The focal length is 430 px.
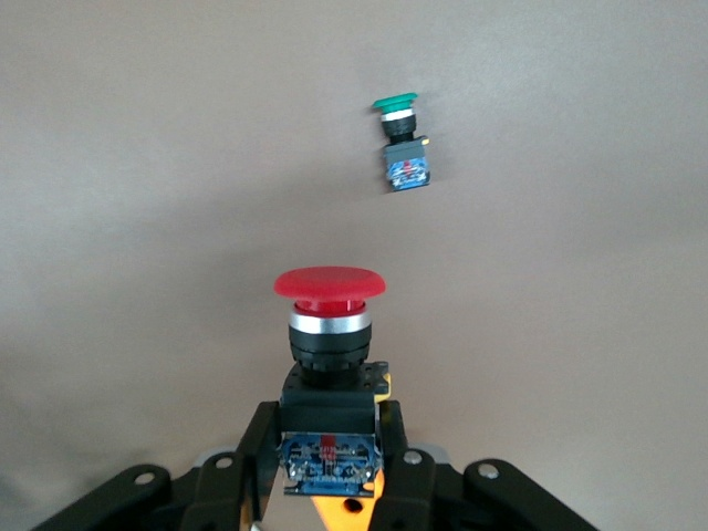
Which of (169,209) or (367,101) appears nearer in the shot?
(367,101)

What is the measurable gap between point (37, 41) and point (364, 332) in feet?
1.438

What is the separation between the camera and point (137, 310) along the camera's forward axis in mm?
456

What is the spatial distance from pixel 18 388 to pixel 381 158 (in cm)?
49.8

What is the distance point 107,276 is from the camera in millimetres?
447

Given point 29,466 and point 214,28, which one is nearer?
point 214,28

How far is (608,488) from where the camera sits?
1.571ft

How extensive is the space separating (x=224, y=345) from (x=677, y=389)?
1.562 ft

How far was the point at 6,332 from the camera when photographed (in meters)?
0.478

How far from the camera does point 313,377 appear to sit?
0.491 feet

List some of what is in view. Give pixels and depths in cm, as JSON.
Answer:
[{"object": "red cap", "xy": [330, 284], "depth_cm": 14.5}]

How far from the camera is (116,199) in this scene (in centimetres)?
42.2

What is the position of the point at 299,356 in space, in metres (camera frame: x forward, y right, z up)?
(0.150, -0.020, -0.031)

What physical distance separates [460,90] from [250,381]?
0.362 meters

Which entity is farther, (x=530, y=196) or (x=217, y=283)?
(x=217, y=283)

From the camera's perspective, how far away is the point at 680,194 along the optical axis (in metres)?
0.380

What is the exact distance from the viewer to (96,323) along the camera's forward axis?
0.465 meters

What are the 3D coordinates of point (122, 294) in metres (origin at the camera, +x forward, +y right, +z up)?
(0.452, -0.249, -0.029)
